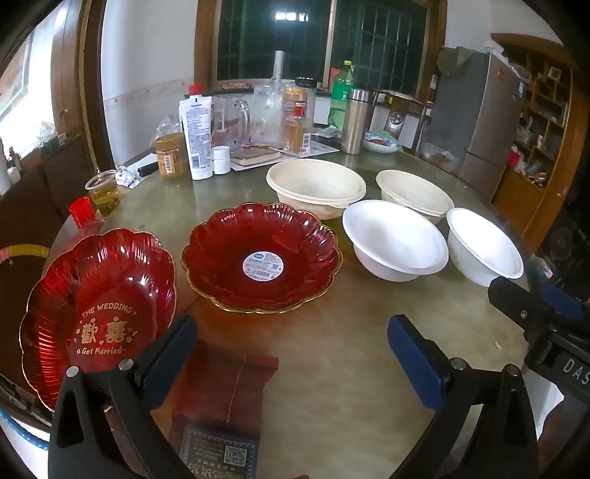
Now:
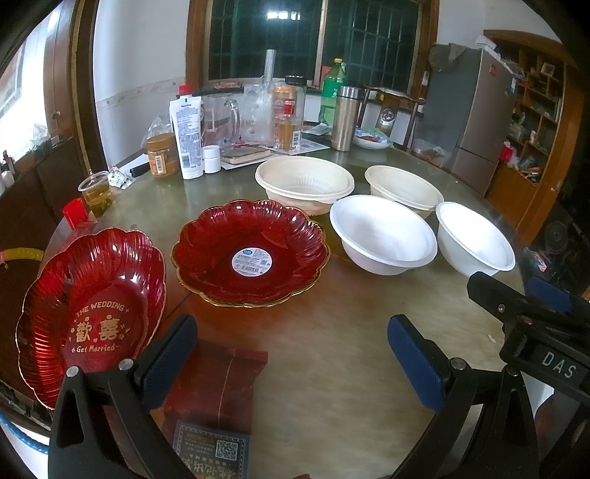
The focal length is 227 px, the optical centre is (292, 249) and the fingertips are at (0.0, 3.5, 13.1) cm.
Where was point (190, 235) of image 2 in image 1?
[200, 237]
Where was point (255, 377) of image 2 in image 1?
[265, 383]
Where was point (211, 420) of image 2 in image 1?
[220, 425]
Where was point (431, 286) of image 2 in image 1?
[439, 292]
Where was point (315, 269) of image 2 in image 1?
[327, 275]
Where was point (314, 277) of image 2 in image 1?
[327, 283]
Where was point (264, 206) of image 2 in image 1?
[276, 210]
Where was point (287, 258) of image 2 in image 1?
[298, 263]
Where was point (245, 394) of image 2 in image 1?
[255, 400]
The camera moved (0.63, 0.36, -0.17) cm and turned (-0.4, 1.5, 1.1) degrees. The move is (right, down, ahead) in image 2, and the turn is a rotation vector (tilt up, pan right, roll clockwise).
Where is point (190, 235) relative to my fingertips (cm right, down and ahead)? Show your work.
In image 1: (200, 237)
Lens distortion: small
Corrected for the turn = (200, 237) rotated by (0.4, -1.5, -1.1) degrees = (193, 237)
Parallax in x = 193 - 190 = 3 px, too small to triangulate
Estimated depth ≈ 23.1 cm
Right of the camera ≈ -11.2 cm
Down from the camera ≈ -1.5 cm
From the fingertips = (right, down, depth) - fingertips = (-11.2, -1.5, 23.1) - (0.0, 3.5, 13.1) = (-11.2, -5.0, 10.0) cm
Between the fingers? no
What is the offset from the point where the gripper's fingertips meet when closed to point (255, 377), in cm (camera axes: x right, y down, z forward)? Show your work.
In image 1: (265, 383)
Lens distortion: too large to triangulate
Estimated depth ≈ 16.4 cm
Right of the camera ≈ -3.0 cm
Down from the camera ≈ 10.6 cm
From the fingertips = (right, down, depth) - fingertips = (-3.0, 10.6, 16.4) - (0.0, 3.5, 13.1) = (-3.0, 7.1, 3.3) cm
Between the fingers? no
